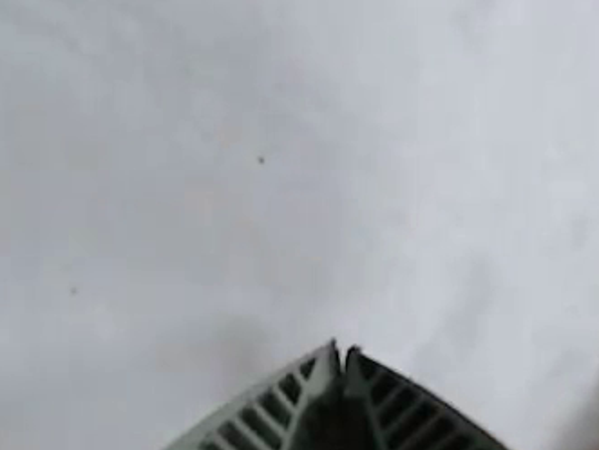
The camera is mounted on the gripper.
* **measured distance the point at (x=344, y=147) to the point at (x=35, y=416) (centimetres):** 6.9
* **distance camera to the point at (x=35, y=416) (centimetres):** 14.3
* **estimated depth of the point at (x=344, y=147) (centimetres):** 13.4
* **camera-to-point at (x=386, y=328) distance (centimetres):** 13.6
* **depth at the point at (x=53, y=320) (centimetres):** 14.1
* **the point at (x=355, y=15) z-depth (centimetres):** 13.2
